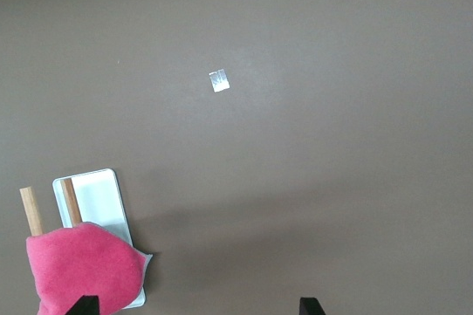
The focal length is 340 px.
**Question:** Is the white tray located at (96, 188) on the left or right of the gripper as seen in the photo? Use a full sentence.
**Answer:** The side of the gripper that the white tray located at (96, 188) is on is the left.

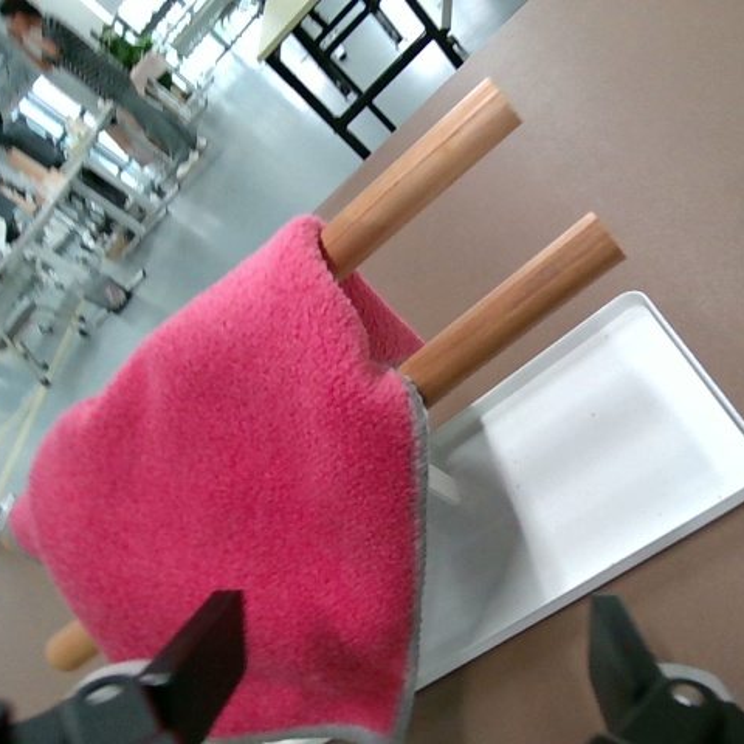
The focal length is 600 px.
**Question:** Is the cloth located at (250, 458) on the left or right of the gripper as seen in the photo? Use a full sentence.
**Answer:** The side of the gripper that the cloth located at (250, 458) is on is the left.

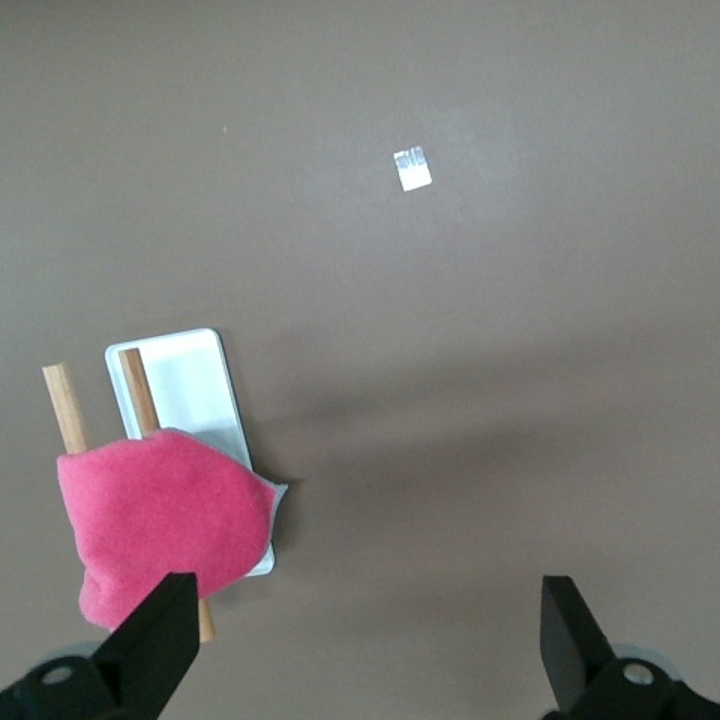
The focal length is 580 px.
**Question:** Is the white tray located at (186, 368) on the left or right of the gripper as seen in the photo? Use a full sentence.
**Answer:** The side of the gripper that the white tray located at (186, 368) is on is the left.

